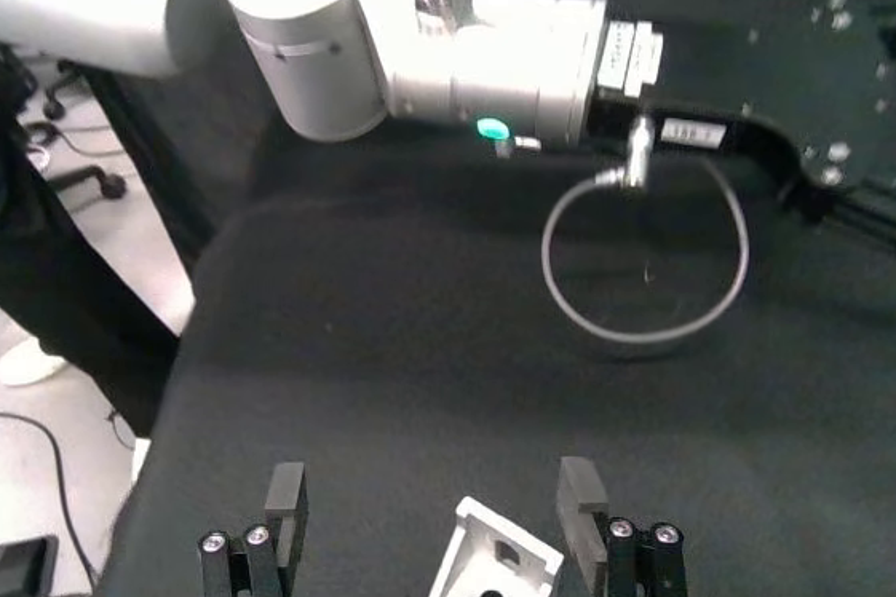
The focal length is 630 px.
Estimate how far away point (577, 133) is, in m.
0.24
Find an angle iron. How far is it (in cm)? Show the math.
Pixel: (495, 561)
Opposite edges: (445, 551), (553, 587)
Size in the image = sqrt((553 - 445)^2 + (587 - 551)^2) = 114 px
Physical size ≈ 3.5 cm
Depth = focal length * physical size / size in the image = 630 * 3.5 / 114 = 19.3 cm
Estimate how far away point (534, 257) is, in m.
0.33
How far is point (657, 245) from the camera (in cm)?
32.8
